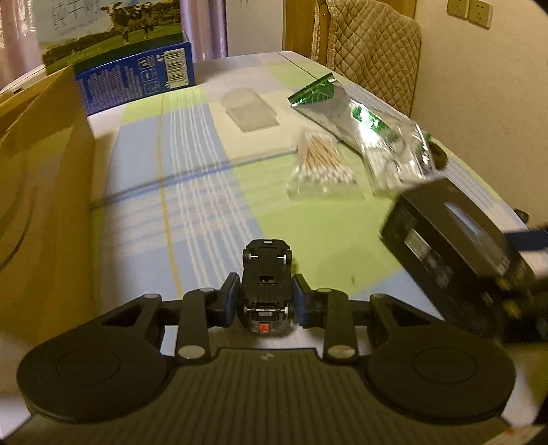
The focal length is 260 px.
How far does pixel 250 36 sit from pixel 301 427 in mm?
1058

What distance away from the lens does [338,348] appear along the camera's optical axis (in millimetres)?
62

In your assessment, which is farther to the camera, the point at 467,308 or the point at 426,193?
the point at 426,193

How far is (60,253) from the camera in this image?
0.406 feet

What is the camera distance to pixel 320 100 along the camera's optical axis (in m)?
0.31

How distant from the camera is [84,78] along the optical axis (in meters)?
0.31

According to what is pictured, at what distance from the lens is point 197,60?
1.13 meters

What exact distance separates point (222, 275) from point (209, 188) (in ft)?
0.31

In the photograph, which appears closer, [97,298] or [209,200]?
[97,298]

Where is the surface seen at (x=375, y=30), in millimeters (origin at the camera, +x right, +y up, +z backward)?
(317, 557, -556)

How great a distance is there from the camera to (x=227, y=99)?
0.37 metres

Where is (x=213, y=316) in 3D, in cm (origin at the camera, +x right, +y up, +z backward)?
(-2.3, -4.1, -9.9)

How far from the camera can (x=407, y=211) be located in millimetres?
165

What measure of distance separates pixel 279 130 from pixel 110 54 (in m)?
0.33

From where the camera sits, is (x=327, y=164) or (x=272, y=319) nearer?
(x=272, y=319)

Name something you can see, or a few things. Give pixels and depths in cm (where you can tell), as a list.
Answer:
- blue milk carton [134,65]: 33.9 cm
- open cardboard box [37,191]
- small black toy car [267,274]: 14.6 cm

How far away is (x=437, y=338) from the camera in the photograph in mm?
57

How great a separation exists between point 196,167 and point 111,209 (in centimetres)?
10.0
